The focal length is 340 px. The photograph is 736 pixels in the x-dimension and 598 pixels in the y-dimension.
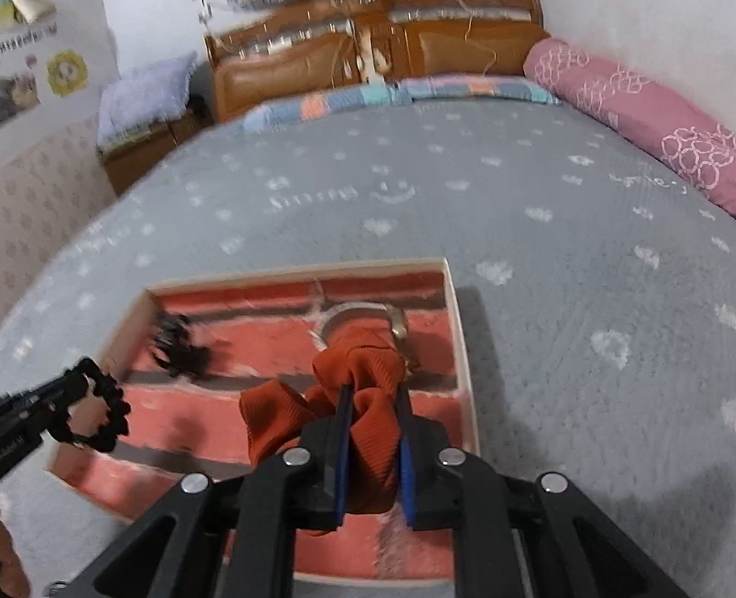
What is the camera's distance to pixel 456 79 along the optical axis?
1.139 meters

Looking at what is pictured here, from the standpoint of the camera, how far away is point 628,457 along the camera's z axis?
0.490 ft

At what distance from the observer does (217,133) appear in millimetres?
1272

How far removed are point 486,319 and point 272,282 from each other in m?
0.196

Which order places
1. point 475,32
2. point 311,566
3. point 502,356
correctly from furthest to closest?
point 475,32 > point 502,356 > point 311,566

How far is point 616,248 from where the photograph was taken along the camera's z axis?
303 mm

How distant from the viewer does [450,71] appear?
4.205 feet

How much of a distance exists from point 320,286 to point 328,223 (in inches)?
6.00

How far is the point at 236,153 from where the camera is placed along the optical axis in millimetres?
909

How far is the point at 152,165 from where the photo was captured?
4.634 ft

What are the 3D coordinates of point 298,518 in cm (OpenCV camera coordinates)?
(-1.5, 4.8, 6.1)

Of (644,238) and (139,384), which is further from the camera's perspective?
(644,238)

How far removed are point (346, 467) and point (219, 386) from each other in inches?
8.27

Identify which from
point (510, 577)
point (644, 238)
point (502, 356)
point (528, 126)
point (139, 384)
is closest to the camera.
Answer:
point (510, 577)

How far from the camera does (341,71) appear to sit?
133.2 cm

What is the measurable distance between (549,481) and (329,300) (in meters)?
0.264

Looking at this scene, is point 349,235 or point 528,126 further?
point 528,126

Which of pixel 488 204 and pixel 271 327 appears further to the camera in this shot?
pixel 488 204

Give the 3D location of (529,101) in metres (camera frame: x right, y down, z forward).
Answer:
(0.610, -0.755, 1.004)

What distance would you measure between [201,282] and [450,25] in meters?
1.683

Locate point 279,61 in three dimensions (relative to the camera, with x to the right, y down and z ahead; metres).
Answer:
(-0.443, -1.187, 1.330)

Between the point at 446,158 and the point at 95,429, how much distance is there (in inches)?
24.92

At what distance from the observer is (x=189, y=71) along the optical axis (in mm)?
1301
